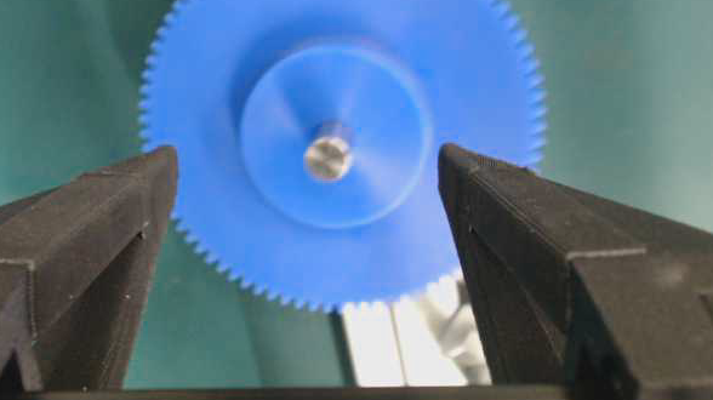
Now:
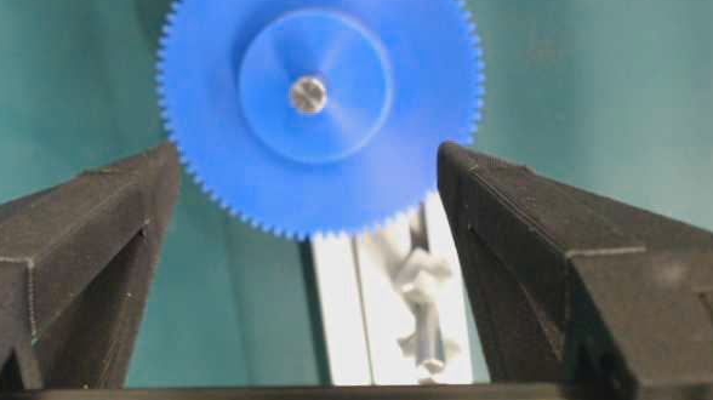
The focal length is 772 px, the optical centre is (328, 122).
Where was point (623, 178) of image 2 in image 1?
[707, 205]
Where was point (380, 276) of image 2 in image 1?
[422, 338]
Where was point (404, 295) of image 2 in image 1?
[453, 358]
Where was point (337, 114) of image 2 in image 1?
[364, 172]
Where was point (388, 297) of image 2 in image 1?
[433, 360]
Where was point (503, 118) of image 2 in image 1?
[561, 142]
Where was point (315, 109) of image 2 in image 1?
[337, 174]
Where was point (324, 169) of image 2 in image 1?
[351, 231]
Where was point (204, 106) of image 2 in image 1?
[200, 162]
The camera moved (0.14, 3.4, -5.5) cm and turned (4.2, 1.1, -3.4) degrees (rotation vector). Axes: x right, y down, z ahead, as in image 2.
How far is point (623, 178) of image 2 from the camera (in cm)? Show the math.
Same point in image 1: (707, 205)
Lens distortion: small
Without the rotation = (707, 205) rotated by (-4.2, -1.1, 3.4) degrees = (686, 284)
Shift in y = 284 - 178 = 106 px
Pixels from centre = 284 - 122 = 162 px
Depth = (focal length * move down - pixels from centre * move ahead) / shift = (772 * 3.4 - 162 * (-5.5)) / 106 = (2624.8 - (-891)) / 106 = 3515.8 / 106 = 33.2 cm
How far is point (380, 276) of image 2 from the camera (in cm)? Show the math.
Same point in image 1: (422, 338)
Lens distortion: small
Without the rotation = (422, 338) rotated by (-4.2, -1.1, 3.4) degrees = (394, 405)
Shift in y = 405 - 276 = 129 px
Pixels from centre = 405 - 122 = 283 px
Depth = (focal length * move down - pixels from centre * move ahead) / shift = (772 * 3.4 - 283 * (-5.5)) / 129 = (2624.8 - (-1556.5)) / 129 = 4181.3 / 129 = 32.4 cm
